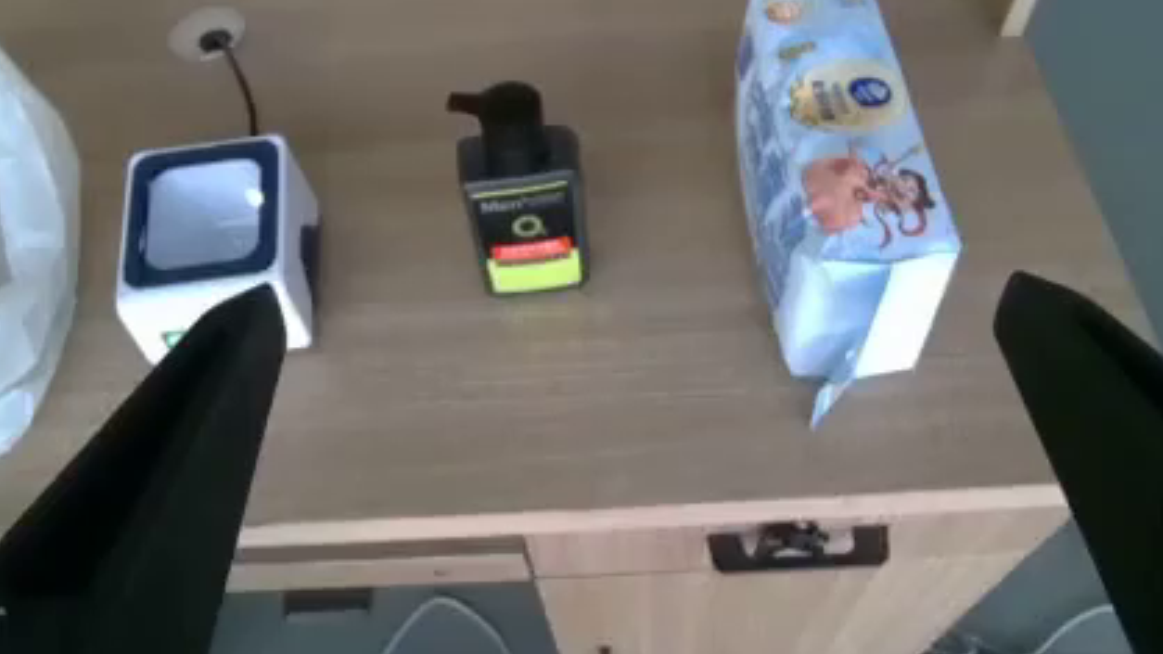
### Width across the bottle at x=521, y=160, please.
approximately 59 mm

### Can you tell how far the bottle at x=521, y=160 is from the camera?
approximately 450 mm

